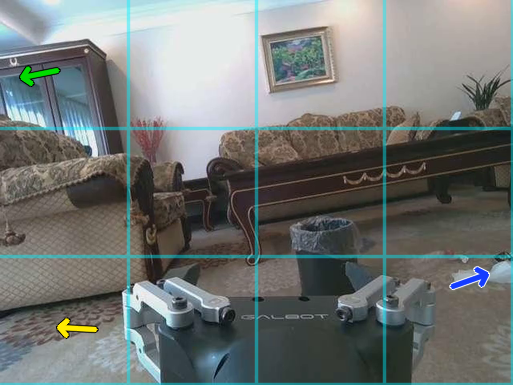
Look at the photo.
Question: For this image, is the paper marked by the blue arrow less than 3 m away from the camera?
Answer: Yes

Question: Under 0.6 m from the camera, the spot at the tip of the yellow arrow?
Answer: No

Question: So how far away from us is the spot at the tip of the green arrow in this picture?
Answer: 3.16 m

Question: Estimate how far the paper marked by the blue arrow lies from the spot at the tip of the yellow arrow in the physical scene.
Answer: 1.62 m

